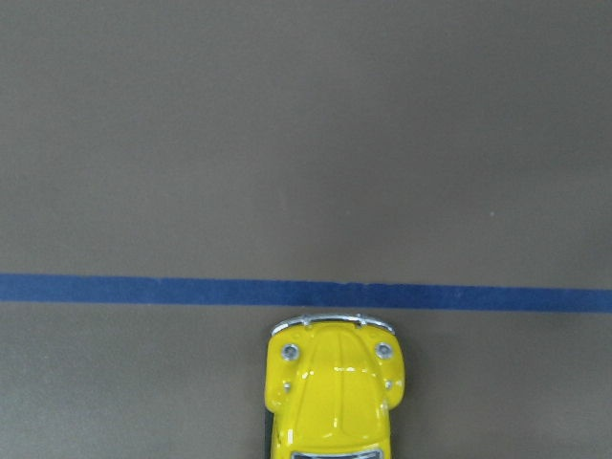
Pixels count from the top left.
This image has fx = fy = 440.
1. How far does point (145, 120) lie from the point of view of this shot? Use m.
Roughly 0.140 m.
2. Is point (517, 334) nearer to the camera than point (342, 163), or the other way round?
Point (342, 163).
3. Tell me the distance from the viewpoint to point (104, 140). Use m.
Roughly 0.140 m.
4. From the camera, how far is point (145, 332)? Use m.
Roughly 0.158 m.
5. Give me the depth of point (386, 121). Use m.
Roughly 0.149 m.
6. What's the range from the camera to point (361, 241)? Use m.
Roughly 0.159 m.
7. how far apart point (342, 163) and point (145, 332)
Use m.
Roughly 0.092 m.
